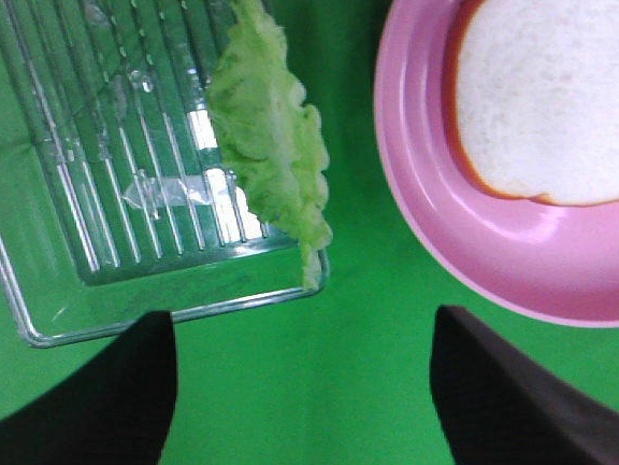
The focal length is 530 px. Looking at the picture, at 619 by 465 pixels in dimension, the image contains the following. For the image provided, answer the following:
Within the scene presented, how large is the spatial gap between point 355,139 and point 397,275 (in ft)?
0.243

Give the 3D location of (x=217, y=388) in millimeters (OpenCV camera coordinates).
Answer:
(-50, 85, 295)

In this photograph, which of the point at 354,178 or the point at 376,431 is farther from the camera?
the point at 376,431

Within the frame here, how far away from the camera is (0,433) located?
73mm

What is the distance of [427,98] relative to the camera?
0.806 ft

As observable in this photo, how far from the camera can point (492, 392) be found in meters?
0.092

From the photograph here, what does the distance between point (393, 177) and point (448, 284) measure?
80 millimetres

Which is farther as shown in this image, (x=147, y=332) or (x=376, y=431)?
(x=376, y=431)

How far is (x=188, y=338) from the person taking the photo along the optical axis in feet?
0.937

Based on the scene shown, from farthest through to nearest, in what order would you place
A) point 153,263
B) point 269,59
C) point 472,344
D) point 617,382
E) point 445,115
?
1. point 617,382
2. point 153,263
3. point 445,115
4. point 269,59
5. point 472,344

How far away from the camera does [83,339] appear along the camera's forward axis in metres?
0.281

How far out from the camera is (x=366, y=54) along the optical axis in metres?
0.244

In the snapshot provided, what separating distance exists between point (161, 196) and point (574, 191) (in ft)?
0.634

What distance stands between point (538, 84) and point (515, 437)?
182 millimetres

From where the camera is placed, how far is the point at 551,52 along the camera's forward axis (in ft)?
0.724

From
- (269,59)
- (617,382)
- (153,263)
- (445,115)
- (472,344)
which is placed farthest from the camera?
(617,382)

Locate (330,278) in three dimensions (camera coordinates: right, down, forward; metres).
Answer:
(0.011, 0.024, 0.277)

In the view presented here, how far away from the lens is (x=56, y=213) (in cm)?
26.4

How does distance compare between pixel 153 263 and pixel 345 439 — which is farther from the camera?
pixel 345 439

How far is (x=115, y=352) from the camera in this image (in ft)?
0.317

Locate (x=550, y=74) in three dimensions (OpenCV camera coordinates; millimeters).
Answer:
(101, -66, 223)

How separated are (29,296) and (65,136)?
8.7 cm
